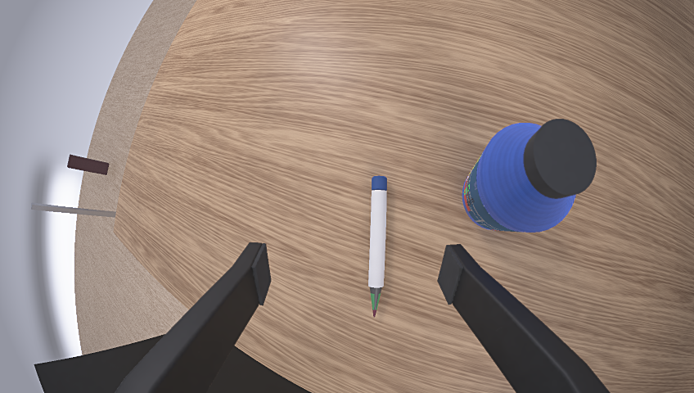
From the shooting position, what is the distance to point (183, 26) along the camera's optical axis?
1.321 ft

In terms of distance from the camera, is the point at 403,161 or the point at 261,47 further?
the point at 261,47

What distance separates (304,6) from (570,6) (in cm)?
34.8

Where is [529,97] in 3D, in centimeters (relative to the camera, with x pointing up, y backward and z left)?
(9.3, -20.0, -17.2)

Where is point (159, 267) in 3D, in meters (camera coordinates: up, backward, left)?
(-0.110, -0.334, 0.292)

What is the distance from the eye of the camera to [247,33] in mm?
325

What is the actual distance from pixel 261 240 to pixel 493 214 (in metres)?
0.228

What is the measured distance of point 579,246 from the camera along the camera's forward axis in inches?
6.80

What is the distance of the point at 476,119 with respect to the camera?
21.6 cm

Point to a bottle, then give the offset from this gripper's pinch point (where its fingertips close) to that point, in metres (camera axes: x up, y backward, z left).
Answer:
(519,176), offset (0.044, 0.034, -0.069)

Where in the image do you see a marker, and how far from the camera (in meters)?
[377, 239], 0.221 meters

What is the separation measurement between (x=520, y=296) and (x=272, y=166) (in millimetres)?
275

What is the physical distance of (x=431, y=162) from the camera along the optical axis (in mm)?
226

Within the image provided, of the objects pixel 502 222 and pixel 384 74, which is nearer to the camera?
pixel 502 222

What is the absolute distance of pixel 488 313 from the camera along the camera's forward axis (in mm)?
91

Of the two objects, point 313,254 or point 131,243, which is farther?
point 131,243

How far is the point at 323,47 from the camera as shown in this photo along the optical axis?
277 mm

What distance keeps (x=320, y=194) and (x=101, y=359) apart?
0.689 m

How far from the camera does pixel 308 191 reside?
0.857 ft
